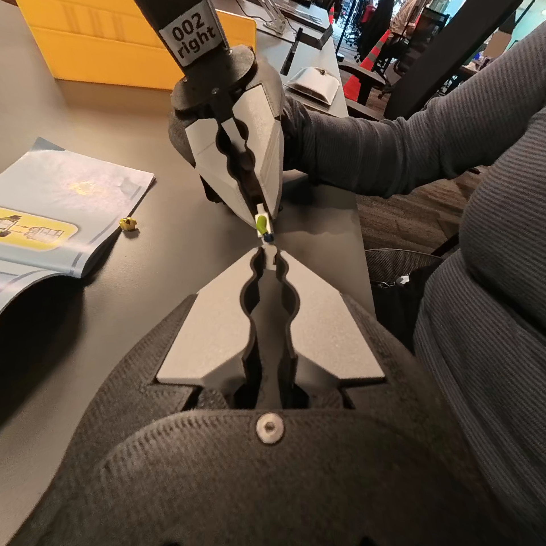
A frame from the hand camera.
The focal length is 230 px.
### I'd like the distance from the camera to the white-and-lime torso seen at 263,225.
about 13.2 cm

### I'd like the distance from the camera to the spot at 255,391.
about 14.8 cm

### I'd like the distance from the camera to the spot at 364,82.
about 110.9 cm

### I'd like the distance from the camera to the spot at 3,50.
about 30.6 cm

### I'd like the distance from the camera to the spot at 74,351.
about 13.4 cm

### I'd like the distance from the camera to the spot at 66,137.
about 24.0 cm

